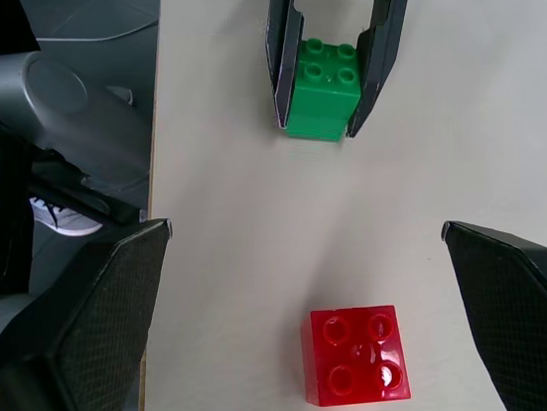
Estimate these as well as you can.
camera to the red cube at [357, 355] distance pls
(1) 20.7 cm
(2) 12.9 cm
(2)
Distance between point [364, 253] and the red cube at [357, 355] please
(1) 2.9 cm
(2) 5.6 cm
(2)
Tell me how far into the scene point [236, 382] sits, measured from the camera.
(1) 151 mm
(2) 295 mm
(1)
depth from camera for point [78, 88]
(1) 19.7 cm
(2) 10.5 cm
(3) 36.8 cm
(3)
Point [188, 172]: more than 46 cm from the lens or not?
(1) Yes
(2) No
(2)
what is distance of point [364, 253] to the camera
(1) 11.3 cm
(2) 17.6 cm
(2)
